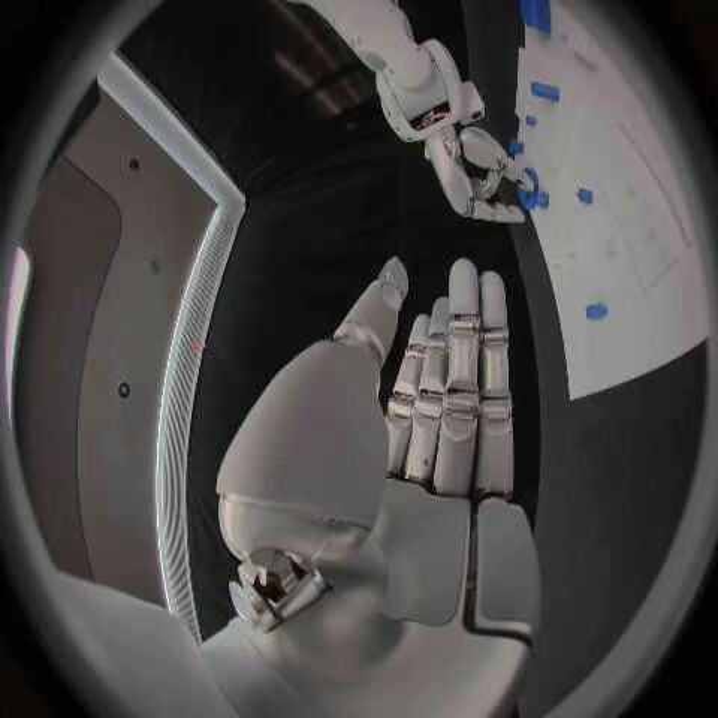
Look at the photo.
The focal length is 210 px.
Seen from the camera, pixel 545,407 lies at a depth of 24.2cm.
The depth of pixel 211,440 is 94.3cm.
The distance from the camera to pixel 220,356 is 106.1cm.
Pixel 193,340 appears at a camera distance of 112.4cm.
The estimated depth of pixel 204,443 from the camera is 96.7cm.
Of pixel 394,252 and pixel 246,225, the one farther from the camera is pixel 246,225.
